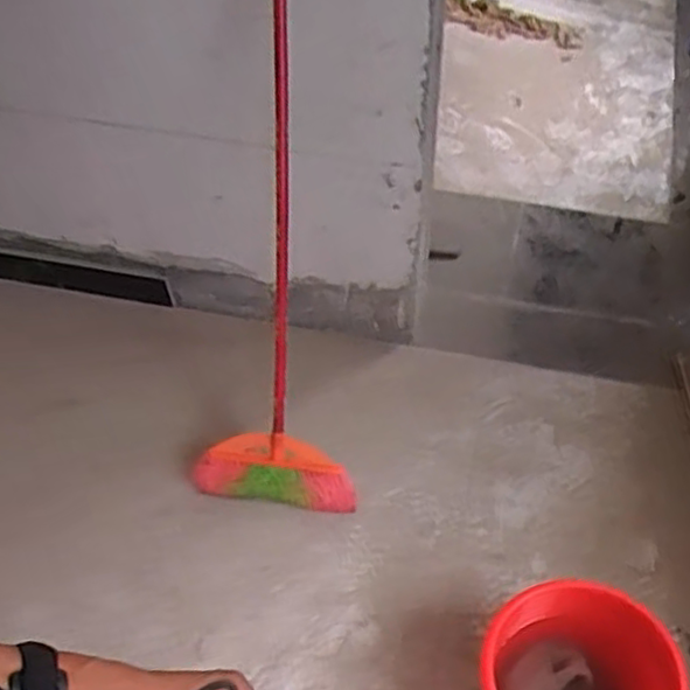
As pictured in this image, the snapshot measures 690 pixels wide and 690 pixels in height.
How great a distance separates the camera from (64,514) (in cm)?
166.0

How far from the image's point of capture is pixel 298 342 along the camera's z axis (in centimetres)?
187.9

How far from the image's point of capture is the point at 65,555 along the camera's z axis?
5.123 ft

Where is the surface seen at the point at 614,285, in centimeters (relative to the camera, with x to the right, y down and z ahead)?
(71.7, -15.2, 208.7)

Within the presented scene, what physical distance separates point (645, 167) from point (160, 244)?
1.45m

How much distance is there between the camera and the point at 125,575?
1513mm

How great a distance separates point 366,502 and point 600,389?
62.6 cm

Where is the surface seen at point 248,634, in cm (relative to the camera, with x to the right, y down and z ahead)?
(-18.1, 54.2, 141.7)

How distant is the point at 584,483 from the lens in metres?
1.61

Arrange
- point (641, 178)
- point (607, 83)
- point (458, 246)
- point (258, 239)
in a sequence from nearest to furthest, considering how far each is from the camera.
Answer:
point (258, 239), point (458, 246), point (641, 178), point (607, 83)

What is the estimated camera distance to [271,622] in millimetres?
1423

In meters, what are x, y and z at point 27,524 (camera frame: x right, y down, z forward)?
(-0.656, 0.377, 1.631)

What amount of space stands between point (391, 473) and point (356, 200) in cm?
56.8

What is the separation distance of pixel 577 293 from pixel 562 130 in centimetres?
67.2

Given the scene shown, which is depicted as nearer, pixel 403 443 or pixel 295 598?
pixel 295 598

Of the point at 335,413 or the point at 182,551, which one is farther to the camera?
the point at 335,413

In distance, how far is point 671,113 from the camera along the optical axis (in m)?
2.59

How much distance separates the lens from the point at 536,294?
1963 mm

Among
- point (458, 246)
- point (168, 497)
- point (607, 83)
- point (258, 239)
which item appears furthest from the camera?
point (607, 83)

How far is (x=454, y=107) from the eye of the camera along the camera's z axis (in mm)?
2531

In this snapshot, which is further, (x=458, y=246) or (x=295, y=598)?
(x=458, y=246)

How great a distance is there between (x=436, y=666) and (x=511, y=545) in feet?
0.98

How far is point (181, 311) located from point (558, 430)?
0.94m
